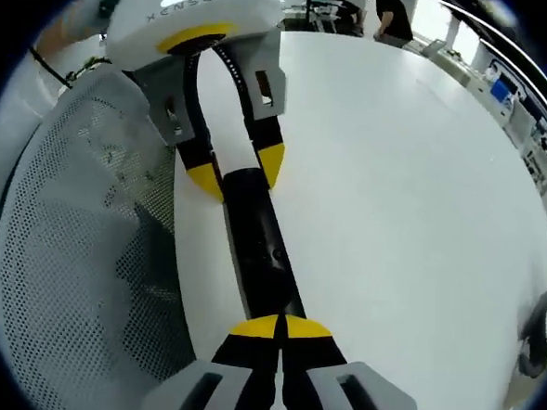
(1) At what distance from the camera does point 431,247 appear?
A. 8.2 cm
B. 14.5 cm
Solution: B
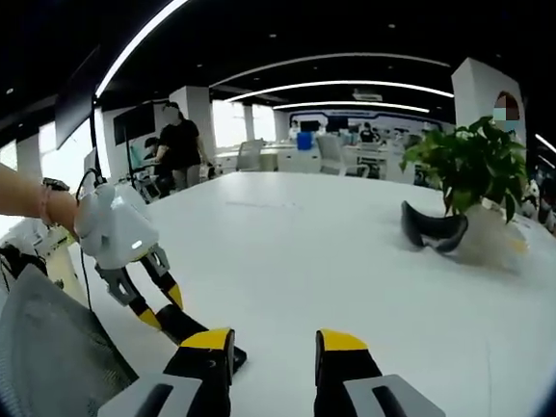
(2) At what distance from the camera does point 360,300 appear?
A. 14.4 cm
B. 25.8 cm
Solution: B
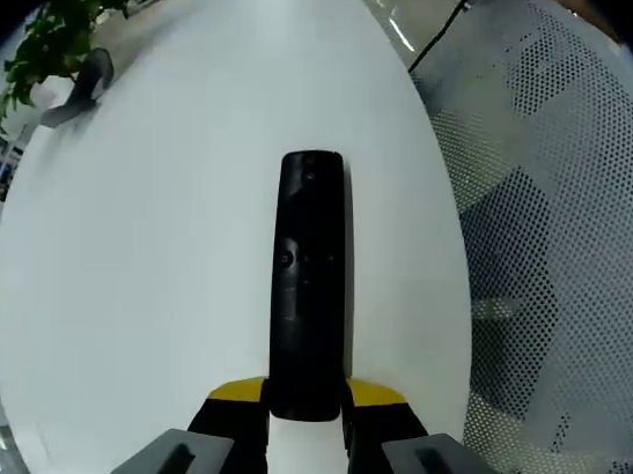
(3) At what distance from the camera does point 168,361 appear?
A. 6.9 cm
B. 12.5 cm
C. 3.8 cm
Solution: B
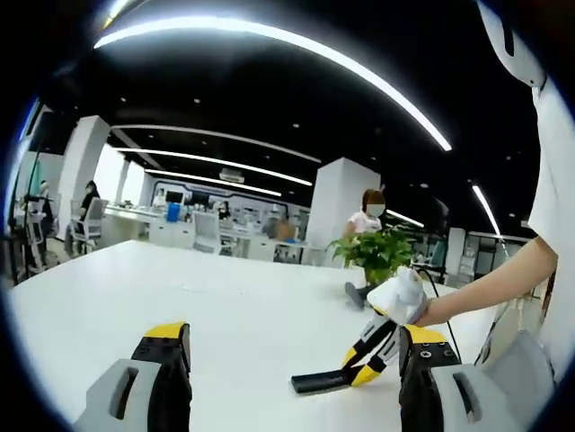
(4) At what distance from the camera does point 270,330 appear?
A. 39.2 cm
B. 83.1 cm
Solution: A
